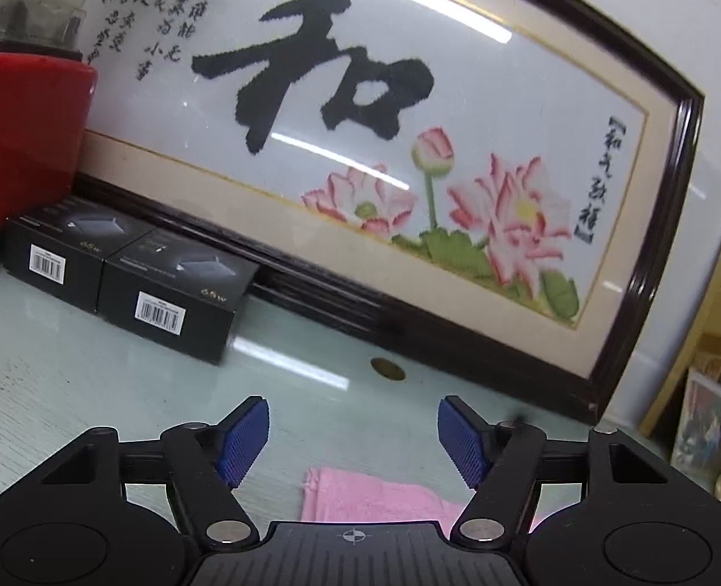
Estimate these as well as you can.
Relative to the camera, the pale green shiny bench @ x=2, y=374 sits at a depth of 0.179 metres.
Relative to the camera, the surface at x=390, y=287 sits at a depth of 0.418 metres.
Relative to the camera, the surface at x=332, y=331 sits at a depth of 0.413 metres.
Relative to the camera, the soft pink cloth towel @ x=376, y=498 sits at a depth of 0.228 metres.
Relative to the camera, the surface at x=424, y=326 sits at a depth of 0.416 metres.
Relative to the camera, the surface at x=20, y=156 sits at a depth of 0.241 metres.
